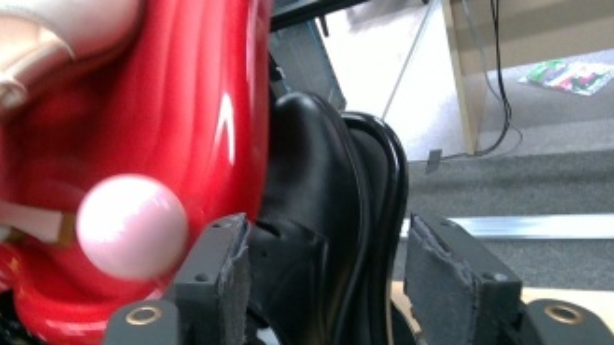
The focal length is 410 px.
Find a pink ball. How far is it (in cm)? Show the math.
Position in the image: (133, 230)
Endpoints: (132, 176), (132, 278)
Size in the image = 278 − 176 = 102 px
Physical size ≈ 3.6 cm
Distance from the camera = focal length × physical size ÷ size in the image = 410 × 3.6 ÷ 102 = 14.5 cm
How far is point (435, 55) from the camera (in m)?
2.276
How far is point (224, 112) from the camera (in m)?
0.152
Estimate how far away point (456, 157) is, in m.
1.606
